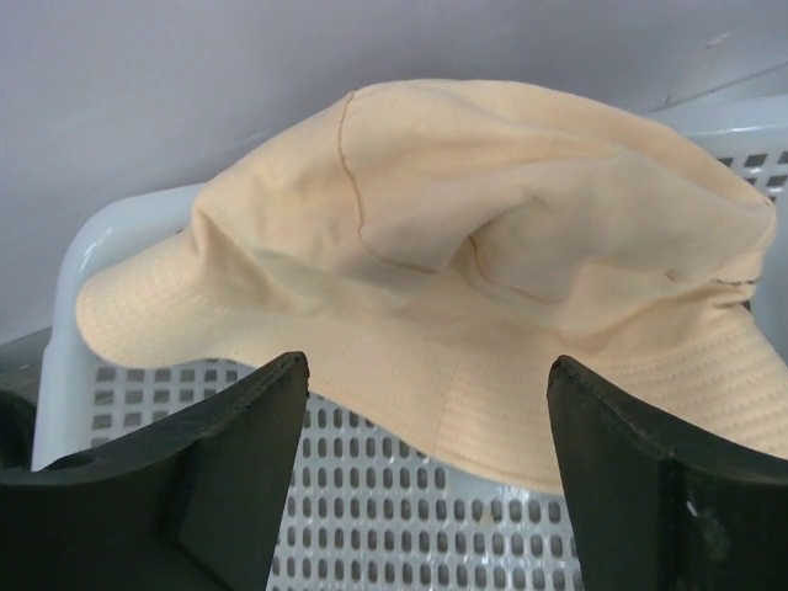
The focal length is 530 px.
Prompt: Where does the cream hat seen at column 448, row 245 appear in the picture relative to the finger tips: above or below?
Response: Above

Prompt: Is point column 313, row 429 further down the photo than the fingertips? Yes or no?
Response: Yes

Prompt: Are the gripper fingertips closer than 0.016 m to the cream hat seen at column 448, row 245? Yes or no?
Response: No

